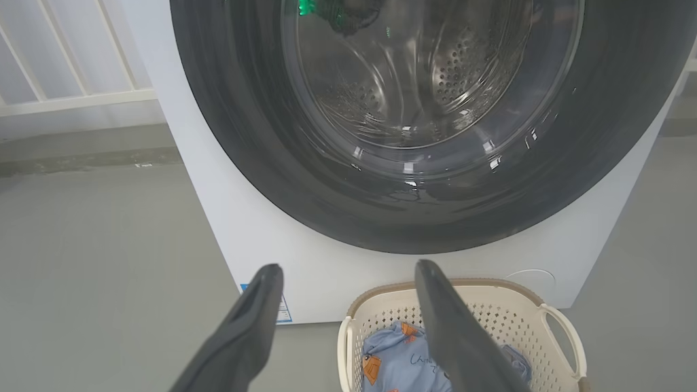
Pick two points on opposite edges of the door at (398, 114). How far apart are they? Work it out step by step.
True size ≈ 45.3 cm
Edges: (202, 114), (658, 114)
Apparent size = 658 - 202 = 456 px
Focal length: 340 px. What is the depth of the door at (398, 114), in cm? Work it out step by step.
Depth = focal length × true size / apparent size = 340 × 45.3 / 456 = 33.8 cm
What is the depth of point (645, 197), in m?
0.853
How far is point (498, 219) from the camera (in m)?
0.406
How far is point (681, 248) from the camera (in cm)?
69.7
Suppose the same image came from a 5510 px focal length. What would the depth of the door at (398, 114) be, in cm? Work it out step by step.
Depth = focal length × true size / apparent size = 5510 × 45.3 / 456 = 547.4 cm
